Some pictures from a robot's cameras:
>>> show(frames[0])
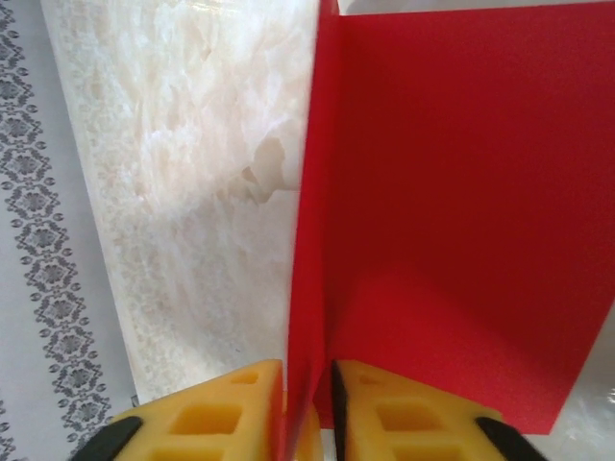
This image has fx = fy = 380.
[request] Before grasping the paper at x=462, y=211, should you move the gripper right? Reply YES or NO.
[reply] YES.
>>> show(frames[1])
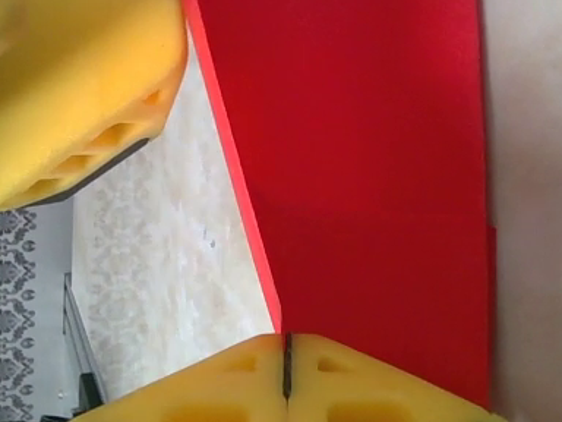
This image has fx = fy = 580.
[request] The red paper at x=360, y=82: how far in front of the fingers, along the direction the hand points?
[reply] 4.0 centimeters.
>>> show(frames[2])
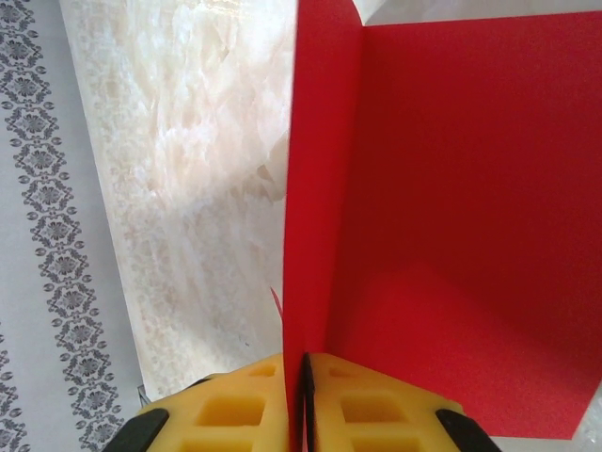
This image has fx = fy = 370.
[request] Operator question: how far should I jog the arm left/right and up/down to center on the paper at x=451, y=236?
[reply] 4.3 centimeters to the right; 2.5 centimeters up.
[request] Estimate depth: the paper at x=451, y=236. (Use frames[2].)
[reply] 10.6 centimeters.
